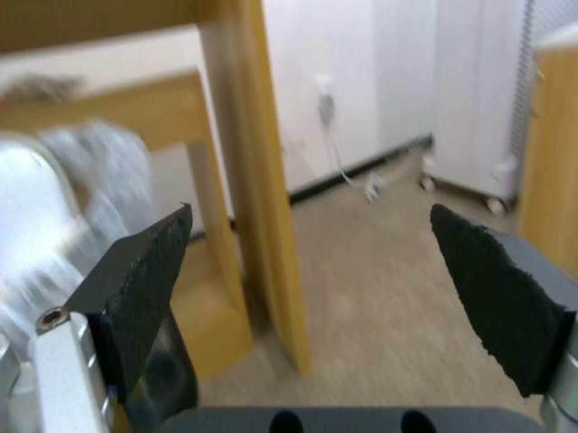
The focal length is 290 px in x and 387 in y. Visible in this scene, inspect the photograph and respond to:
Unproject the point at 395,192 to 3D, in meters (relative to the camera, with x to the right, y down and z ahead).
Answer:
(0.446, -0.084, 1.232)

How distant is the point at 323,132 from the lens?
1.377m

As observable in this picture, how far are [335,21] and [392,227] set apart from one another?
2.413ft

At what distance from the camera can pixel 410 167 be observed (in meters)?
1.407

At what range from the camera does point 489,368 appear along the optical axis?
0.564 meters

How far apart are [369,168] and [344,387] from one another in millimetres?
1036

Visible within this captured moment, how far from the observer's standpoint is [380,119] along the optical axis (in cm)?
151.5

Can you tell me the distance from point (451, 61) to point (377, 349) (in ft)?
2.696

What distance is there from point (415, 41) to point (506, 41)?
2.359ft

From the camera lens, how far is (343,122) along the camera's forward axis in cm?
141.5

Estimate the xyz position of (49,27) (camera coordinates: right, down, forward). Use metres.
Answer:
(-0.517, -0.310, 0.630)

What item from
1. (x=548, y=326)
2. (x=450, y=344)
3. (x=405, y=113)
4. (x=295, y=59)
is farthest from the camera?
(x=405, y=113)

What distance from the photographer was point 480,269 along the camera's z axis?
0.095 meters

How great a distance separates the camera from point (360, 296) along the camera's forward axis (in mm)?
776

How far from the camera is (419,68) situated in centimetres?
156.5

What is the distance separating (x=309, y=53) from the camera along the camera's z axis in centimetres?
125.8

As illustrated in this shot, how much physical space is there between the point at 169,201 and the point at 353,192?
76.0 centimetres

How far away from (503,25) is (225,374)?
3.445 feet

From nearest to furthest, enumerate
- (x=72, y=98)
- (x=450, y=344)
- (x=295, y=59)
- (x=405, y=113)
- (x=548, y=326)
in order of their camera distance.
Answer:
1. (x=548, y=326)
2. (x=72, y=98)
3. (x=450, y=344)
4. (x=295, y=59)
5. (x=405, y=113)

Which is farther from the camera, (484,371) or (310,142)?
(310,142)

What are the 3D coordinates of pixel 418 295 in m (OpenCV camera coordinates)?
(0.328, 0.147, 0.744)

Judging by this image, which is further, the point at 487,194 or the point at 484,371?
the point at 487,194

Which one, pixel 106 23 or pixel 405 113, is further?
pixel 405 113
